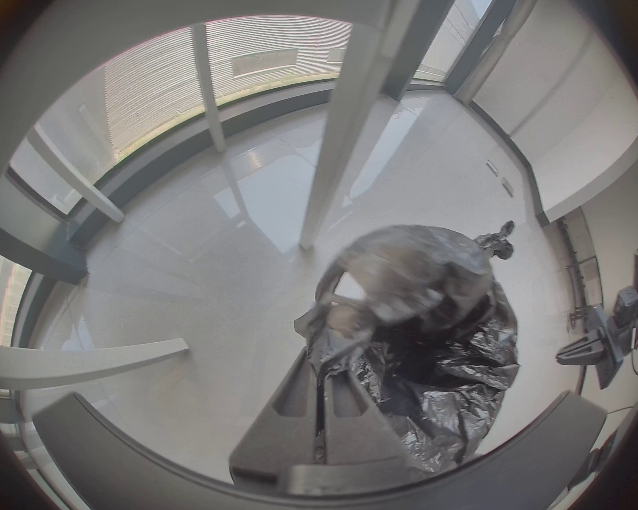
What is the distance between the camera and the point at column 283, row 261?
about 366 millimetres
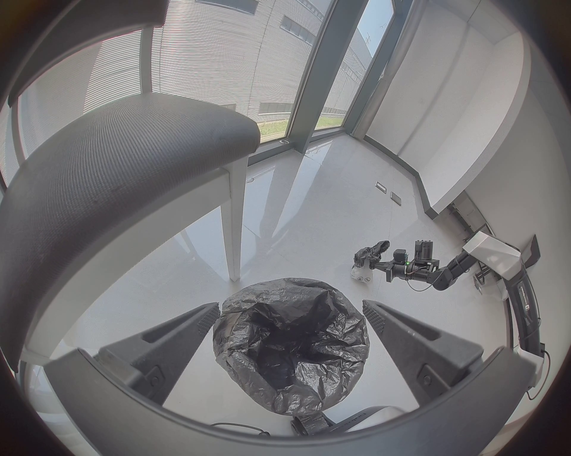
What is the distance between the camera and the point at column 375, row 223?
about 847 millimetres
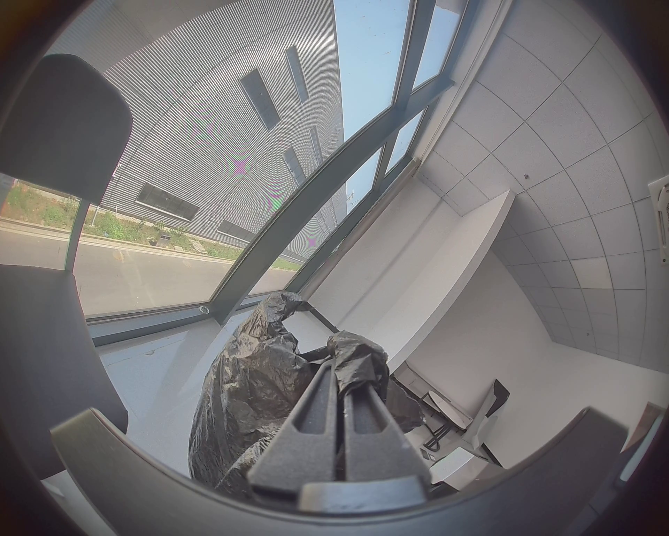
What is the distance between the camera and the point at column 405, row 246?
about 2864 millimetres
